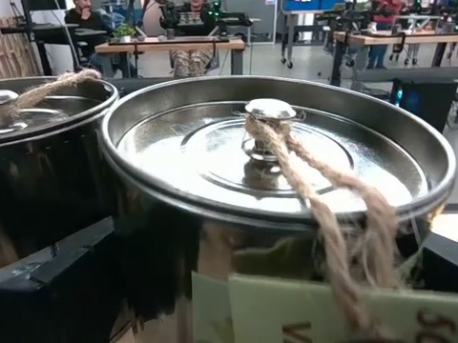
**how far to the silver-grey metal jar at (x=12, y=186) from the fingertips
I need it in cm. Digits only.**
7.3

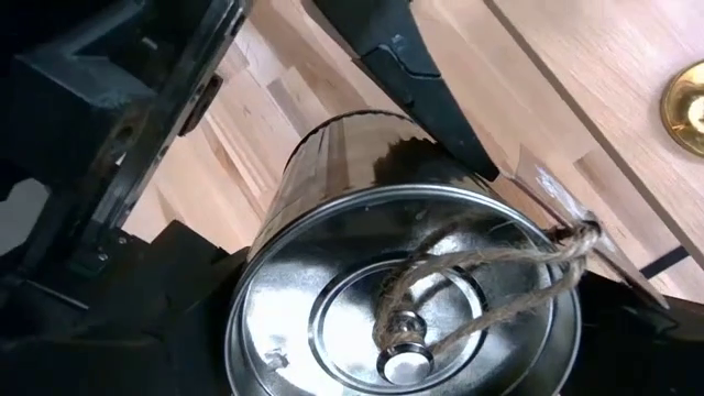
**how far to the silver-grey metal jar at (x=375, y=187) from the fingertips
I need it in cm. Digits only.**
4.5

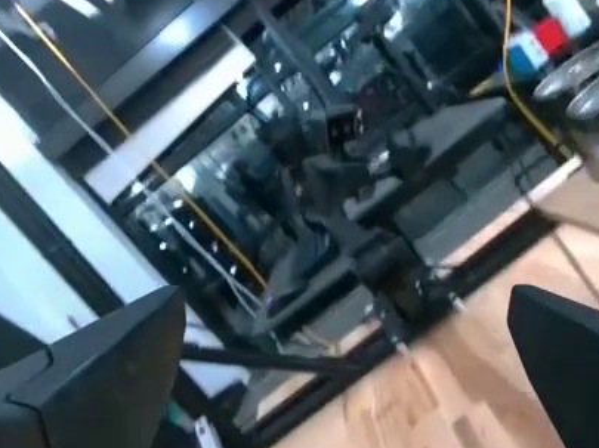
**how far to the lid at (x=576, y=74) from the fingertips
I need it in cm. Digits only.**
36.3

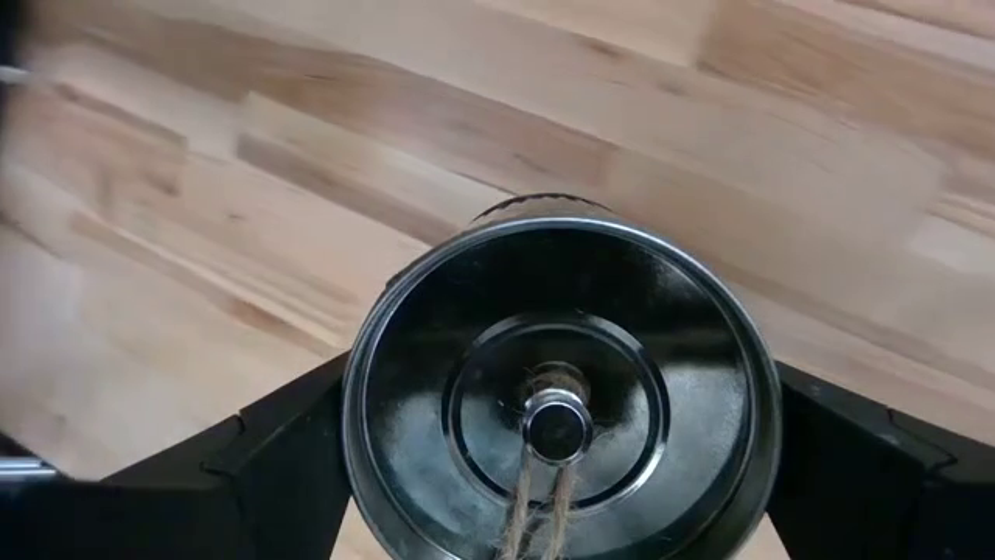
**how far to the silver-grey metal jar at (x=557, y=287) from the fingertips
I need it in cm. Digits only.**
3.0

